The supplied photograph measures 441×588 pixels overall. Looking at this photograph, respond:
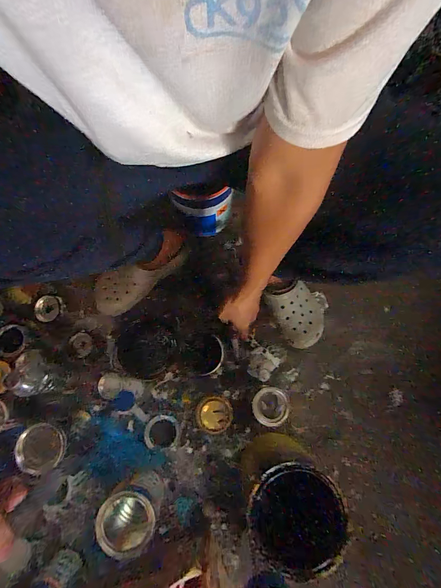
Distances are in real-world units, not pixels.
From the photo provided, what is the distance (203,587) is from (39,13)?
85.1 cm

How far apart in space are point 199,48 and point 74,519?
2.614 ft

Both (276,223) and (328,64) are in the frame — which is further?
(276,223)

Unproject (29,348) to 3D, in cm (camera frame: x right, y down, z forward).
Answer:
(-43.6, 12.4, 65.5)

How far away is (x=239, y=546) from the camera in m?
0.59

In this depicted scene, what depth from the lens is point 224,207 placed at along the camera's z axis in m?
0.69

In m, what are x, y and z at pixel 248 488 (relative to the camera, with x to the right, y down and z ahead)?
(0.062, 0.429, 0.633)

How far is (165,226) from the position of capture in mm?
701

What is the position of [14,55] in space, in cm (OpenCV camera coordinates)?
(-16.2, -18.8, 22.6)

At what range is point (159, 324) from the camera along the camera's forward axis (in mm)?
714

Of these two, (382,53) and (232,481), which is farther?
(232,481)

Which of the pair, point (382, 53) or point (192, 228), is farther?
point (192, 228)

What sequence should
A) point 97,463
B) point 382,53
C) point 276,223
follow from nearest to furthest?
point 382,53
point 276,223
point 97,463

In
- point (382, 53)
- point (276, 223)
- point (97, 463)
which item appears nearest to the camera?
point (382, 53)

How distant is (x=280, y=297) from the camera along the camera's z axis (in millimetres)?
689

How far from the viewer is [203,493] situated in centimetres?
64.2

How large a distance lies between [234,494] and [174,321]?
414mm

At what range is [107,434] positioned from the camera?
65.5 centimetres

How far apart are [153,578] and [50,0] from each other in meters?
0.84

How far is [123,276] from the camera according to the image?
2.265 ft

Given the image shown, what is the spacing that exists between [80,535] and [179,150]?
739mm

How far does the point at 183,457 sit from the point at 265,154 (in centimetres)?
65.0

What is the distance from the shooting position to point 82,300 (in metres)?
0.69
